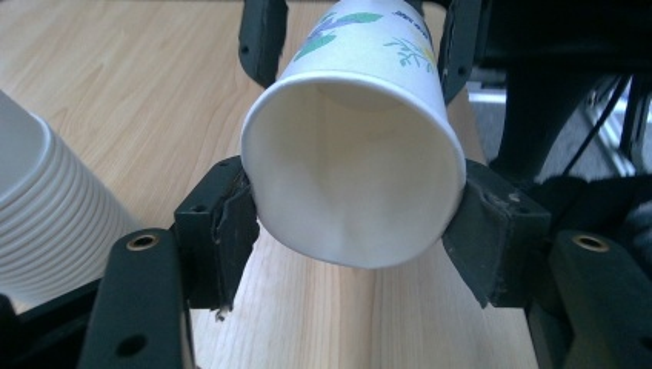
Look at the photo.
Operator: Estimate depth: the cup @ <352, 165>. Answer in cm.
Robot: 10.5cm.
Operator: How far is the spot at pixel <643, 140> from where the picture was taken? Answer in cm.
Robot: 106.8cm.
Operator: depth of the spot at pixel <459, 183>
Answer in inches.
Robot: 3.2in.
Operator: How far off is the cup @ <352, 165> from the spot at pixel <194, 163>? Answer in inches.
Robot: 8.0in.
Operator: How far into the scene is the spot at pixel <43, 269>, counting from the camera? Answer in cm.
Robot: 16.2cm.
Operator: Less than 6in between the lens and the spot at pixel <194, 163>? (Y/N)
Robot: N.
